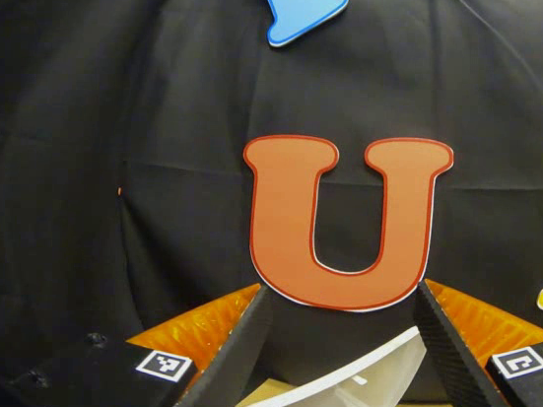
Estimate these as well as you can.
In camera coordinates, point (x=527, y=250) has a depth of 30.8 cm.
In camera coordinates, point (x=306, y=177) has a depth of 43.8 cm.
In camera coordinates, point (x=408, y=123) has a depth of 37.6 cm.
